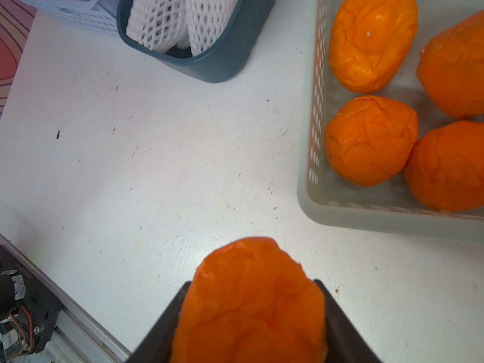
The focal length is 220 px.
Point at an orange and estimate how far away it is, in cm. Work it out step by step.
Location: (376, 21)
Opposite edges: (333, 22), (409, 50)
Size in the image = √((409 - 333)² + (50 - 22)²) = 81 px
Actual size ≈ 6.3 cm
Depth = focal length × actual size / size in the image = 220 × 6.3 / 81 = 17.1 cm
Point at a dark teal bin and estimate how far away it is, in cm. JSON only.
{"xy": [221, 61], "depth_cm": 23.1}
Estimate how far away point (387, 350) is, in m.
0.185
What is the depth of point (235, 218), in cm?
24.5
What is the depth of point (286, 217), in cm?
22.7
